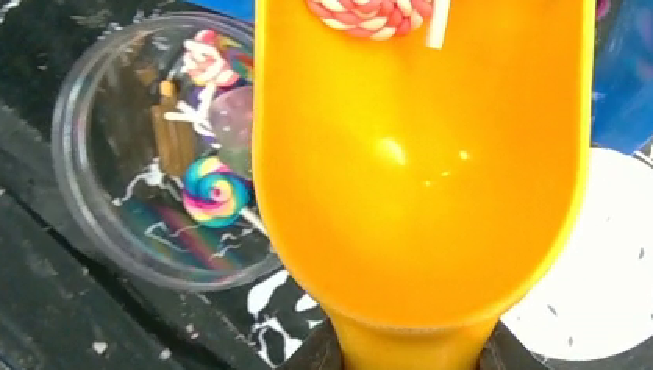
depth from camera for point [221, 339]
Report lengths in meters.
0.29 m.
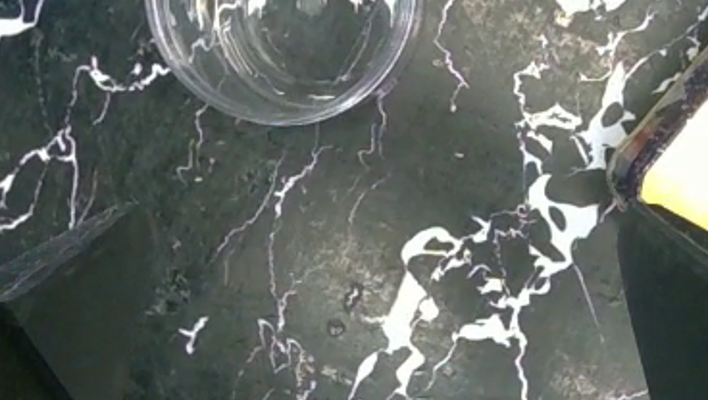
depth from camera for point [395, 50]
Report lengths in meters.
0.25 m.
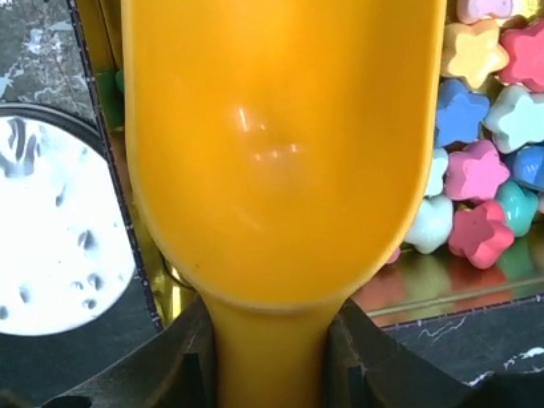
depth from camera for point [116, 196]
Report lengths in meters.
0.20 m.
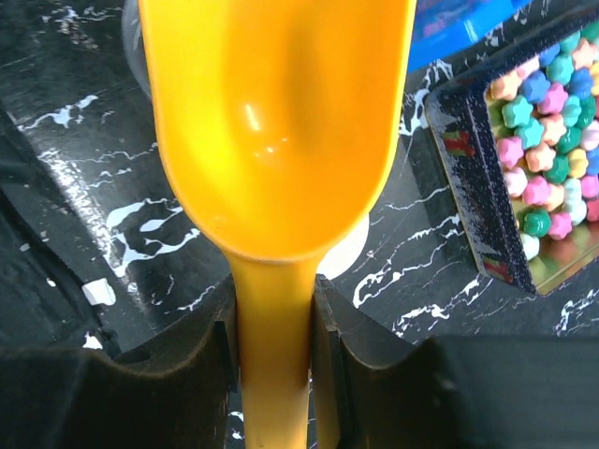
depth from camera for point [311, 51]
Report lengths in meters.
0.11 m.
